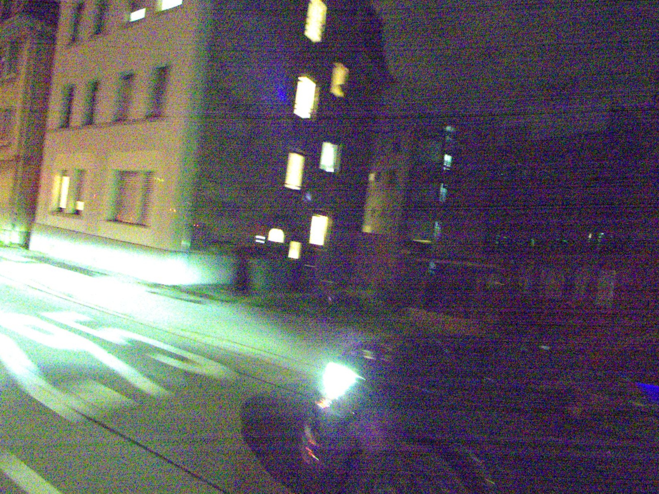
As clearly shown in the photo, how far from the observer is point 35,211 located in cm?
1848

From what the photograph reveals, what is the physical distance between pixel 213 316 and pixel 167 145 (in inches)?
239

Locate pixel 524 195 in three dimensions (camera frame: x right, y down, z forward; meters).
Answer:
(24.76, -6.25, 53.37)

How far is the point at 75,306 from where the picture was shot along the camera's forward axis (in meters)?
7.51

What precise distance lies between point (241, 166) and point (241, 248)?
8.47 feet

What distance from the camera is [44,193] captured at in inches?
621

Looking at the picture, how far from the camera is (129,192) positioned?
42.4 feet

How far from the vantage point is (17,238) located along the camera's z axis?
17941mm

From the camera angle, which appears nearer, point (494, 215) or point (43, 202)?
point (43, 202)

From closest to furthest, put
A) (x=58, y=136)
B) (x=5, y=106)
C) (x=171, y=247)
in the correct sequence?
1. (x=171, y=247)
2. (x=58, y=136)
3. (x=5, y=106)

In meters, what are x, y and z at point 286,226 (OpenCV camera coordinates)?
(-1.65, -0.74, 15.35)

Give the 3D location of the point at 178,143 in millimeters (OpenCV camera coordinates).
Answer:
(-4230, -2801, 11280)

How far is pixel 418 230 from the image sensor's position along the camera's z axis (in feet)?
123

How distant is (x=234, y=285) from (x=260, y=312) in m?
4.33

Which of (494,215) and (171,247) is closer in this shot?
(171,247)

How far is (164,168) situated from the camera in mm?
11571

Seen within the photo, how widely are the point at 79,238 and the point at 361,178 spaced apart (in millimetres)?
12077

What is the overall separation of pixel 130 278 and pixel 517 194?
2094 inches

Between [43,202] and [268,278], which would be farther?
[43,202]

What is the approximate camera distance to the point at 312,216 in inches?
655

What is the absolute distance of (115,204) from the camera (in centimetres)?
1333

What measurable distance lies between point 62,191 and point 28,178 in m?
4.37

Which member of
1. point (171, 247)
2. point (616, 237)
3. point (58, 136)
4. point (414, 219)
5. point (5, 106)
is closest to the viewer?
point (171, 247)
